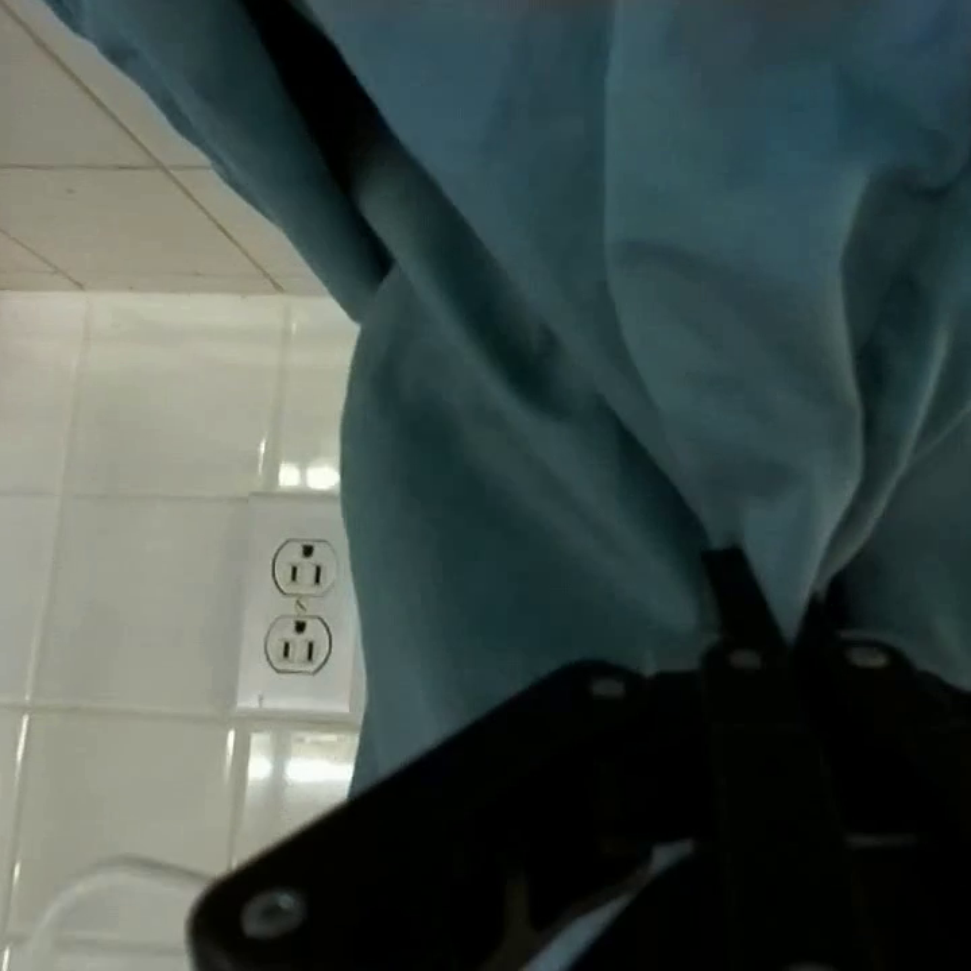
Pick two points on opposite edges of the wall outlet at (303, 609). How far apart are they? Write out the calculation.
Physical size ≈ 11.0 cm
Edges: (299, 712), (309, 494)
Size in the image = √((309 - 299)² + (712 - 494)²) = 218 px
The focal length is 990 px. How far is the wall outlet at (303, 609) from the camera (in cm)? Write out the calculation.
Depth = focal length × physical size / size in the image = 990 × 11.0 / 218 = 50.0 cm
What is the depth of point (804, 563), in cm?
14.4
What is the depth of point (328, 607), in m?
0.50
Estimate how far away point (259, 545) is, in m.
0.51
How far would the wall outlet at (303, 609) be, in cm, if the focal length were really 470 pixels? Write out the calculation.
Depth = focal length × physical size / size in the image = 470 × 11.0 / 218 = 23.7 cm
